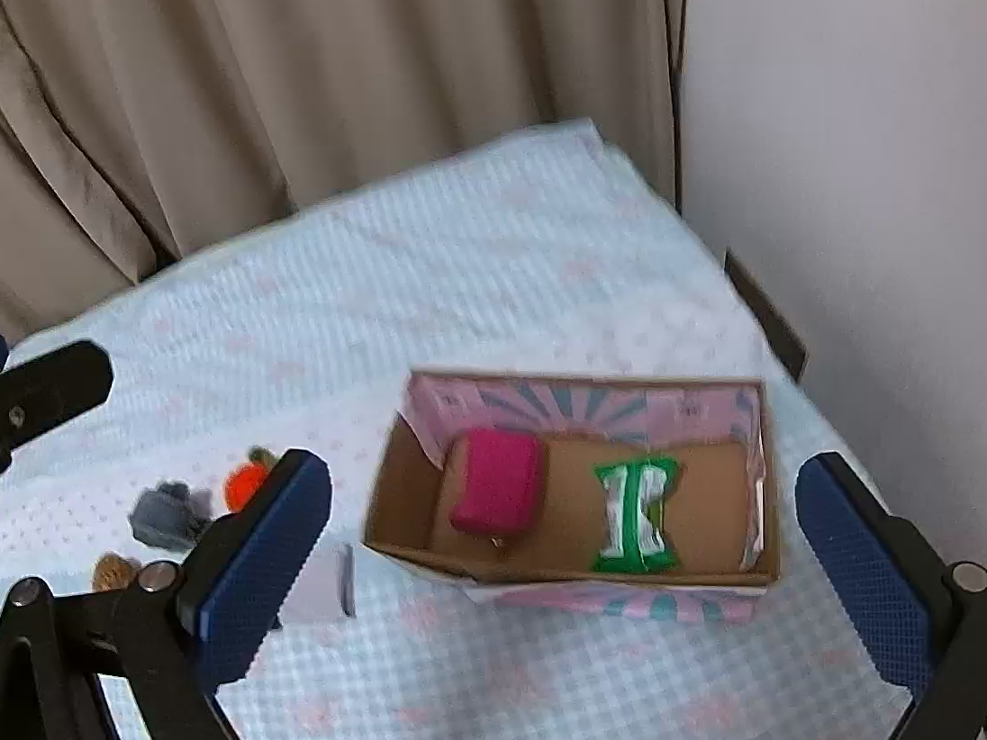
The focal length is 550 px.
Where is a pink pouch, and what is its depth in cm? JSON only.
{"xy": [496, 482], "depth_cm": 46.2}
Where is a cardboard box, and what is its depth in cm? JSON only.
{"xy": [433, 559], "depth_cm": 36.8}
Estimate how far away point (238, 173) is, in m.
0.849
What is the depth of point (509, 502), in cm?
45.1
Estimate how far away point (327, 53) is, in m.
0.752
